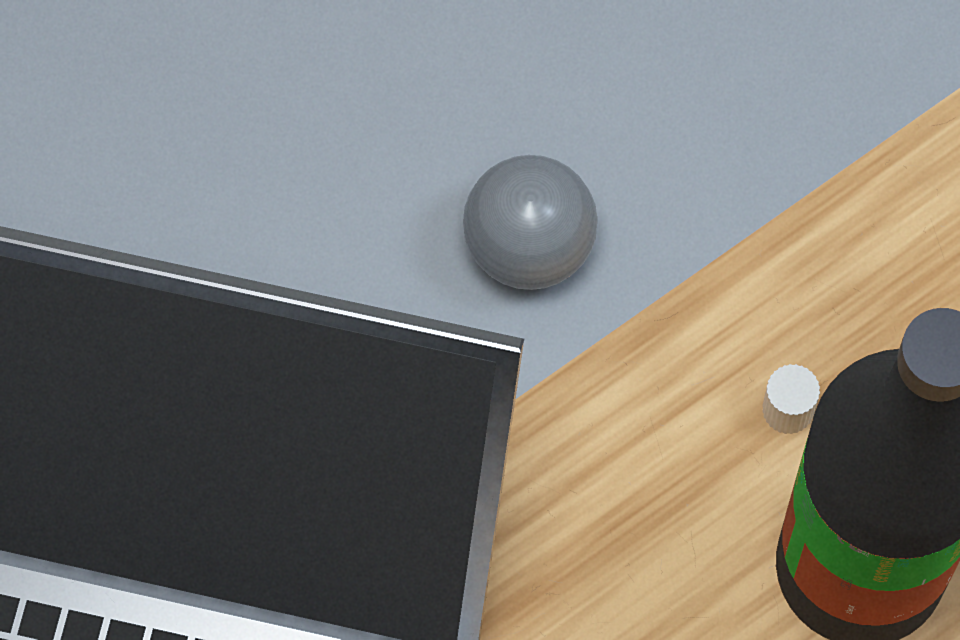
I want to know how far the spot at x=47, y=458 is from the camera. In meters, please. Return JSON.
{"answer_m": 1.4}
I want to know how far the bottle seen at x=879, y=491 is from the camera. In meters, please. Return JSON.
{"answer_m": 1.3}
I want to know how far the cap seen at x=790, y=399 is from the camera. In meters, please. Return JSON.
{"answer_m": 1.5}
I want to know how far the spot at x=453, y=577 is from the camera. In meters, please. Return JSON.
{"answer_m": 1.4}
